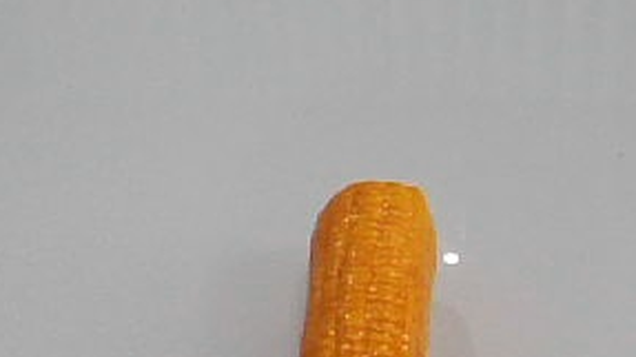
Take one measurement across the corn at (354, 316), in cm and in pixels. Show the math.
Real span ≈ 3.9 cm
Opposite edges: (307, 311), (431, 325)
Span in pixels = √((431 − 307)² + (325 − 311)²) = 125 px
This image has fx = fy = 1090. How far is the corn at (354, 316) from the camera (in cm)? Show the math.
Depth = focal length × real span ÷ span in pixels = 1090 × 3.9 ÷ 125 = 34.0 cm
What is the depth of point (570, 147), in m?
0.493
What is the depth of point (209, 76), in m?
0.568
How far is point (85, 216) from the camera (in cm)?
45.6
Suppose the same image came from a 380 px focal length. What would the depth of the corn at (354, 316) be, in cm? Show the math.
Depth = focal length × real span ÷ span in pixels = 380 × 3.9 ÷ 125 = 11.9 cm
